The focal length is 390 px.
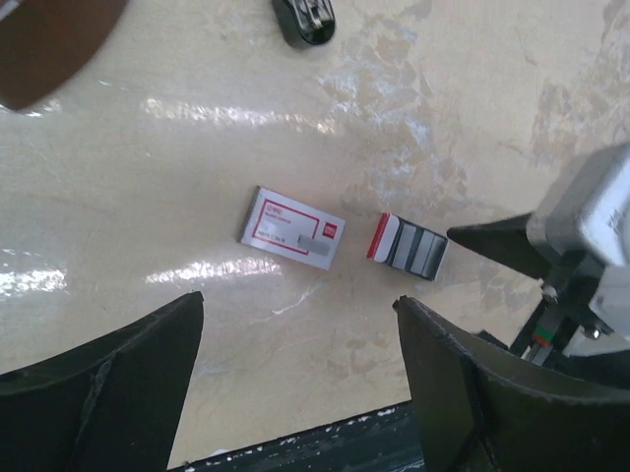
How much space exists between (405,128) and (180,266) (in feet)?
0.641

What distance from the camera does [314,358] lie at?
30.0 cm

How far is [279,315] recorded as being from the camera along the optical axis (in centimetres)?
28.0

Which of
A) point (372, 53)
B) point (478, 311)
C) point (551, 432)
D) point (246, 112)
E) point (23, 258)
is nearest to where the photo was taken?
point (551, 432)

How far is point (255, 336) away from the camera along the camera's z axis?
275 millimetres

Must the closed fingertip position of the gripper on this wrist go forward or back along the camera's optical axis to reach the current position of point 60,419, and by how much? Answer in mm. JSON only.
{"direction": "back", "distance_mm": 83}

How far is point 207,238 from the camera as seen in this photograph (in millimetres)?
248

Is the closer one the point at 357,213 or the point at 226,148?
the point at 226,148

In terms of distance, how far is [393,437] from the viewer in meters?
0.346

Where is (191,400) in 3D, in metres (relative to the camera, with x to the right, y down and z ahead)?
(-0.089, 0.111, 0.262)

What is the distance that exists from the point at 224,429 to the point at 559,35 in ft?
1.478

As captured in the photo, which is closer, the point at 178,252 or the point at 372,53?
the point at 178,252

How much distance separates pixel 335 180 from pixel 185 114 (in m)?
0.110

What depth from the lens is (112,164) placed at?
0.712 ft

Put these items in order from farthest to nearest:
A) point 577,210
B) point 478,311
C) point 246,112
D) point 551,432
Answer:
point 478,311
point 246,112
point 577,210
point 551,432

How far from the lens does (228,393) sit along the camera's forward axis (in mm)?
273

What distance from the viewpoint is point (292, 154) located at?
0.864 feet

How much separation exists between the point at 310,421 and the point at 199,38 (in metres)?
0.286

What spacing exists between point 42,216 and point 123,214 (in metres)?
0.040

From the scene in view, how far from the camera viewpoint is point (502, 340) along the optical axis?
1.305 feet

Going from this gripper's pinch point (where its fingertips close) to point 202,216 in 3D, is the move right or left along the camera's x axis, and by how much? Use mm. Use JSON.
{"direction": "left", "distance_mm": 68}

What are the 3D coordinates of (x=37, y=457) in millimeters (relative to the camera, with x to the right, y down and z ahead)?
(-45, 35, 61)

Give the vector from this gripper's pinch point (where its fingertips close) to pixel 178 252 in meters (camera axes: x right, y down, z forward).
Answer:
(-0.082, -0.016, 0.093)

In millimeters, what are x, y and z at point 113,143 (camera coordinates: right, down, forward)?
(-118, -54, 215)

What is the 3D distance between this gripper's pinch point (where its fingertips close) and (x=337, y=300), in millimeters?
154

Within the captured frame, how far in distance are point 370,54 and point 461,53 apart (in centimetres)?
8.9
